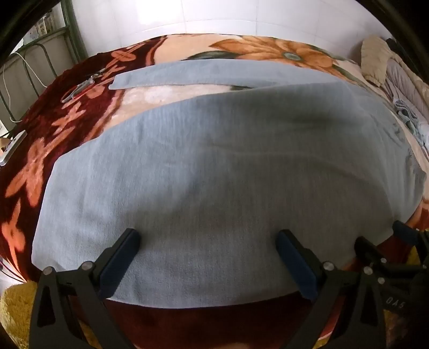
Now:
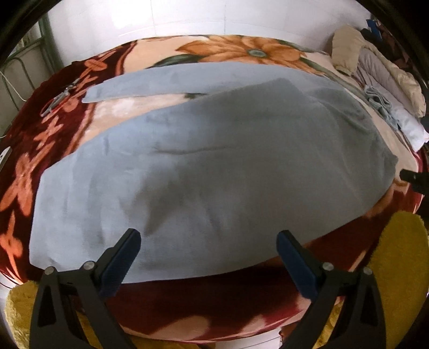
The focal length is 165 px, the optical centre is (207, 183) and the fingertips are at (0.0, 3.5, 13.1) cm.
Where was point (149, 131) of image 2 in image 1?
[196, 119]
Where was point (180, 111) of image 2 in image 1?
[233, 101]
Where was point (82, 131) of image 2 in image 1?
[108, 116]
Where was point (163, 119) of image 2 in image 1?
[215, 106]
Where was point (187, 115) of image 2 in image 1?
[243, 106]
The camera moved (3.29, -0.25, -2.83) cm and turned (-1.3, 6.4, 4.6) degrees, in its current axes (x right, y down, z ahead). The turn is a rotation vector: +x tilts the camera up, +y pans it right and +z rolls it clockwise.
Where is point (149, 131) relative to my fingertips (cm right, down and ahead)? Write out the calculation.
Same point in image 1: (196, 119)
Lens distortion: too large to triangulate
Depth ≈ 16.1 cm
Right of the camera ≈ -6.2 cm
Down from the camera ≈ -5.5 cm
From the fingertips = (right, down, depth) - fingertips = (-6.2, -5.5, 16.1) - (0.0, 3.5, 13.1) = (-6.2, -9.0, 3.0) cm
Between the fingers? no
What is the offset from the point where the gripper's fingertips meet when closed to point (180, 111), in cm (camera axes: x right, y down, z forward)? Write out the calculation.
Same point in image 1: (233, 101)
Lens distortion: too large to triangulate
Depth ≈ 15.9 cm
Right of the camera ≈ -2.9 cm
Down from the camera ≈ -7.5 cm
From the fingertips = (right, down, depth) - fingertips = (-2.9, -7.5, 15.9) - (0.0, 3.5, 13.1) = (-2.9, -11.0, 2.8) cm
Between the fingers? no
